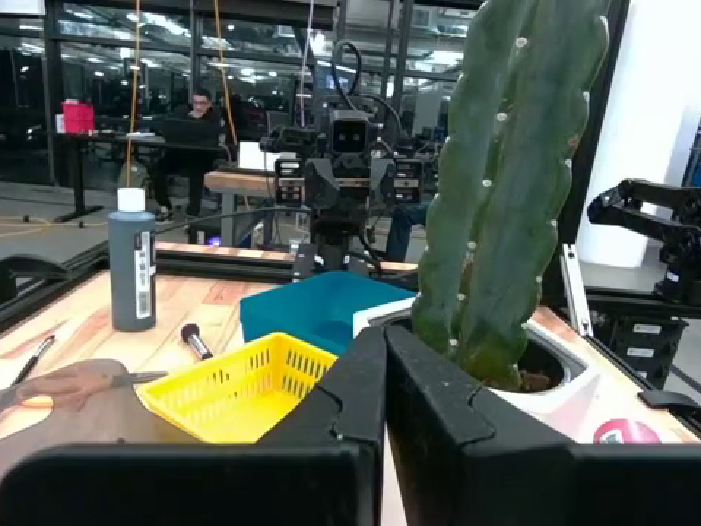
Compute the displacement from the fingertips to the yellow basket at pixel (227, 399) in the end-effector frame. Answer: Left 4.5in; down 7.6in; forward 9.8in.
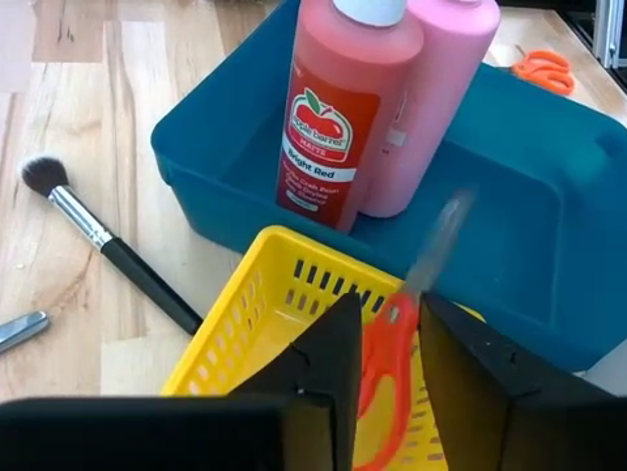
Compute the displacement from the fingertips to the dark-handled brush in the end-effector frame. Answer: Left 7.2in; up 0.3in; forward 5.2in.
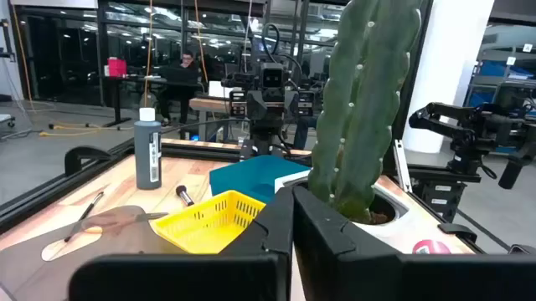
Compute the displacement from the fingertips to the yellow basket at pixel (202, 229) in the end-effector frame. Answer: Left 4.5in; down 7.6in; forward 9.8in.
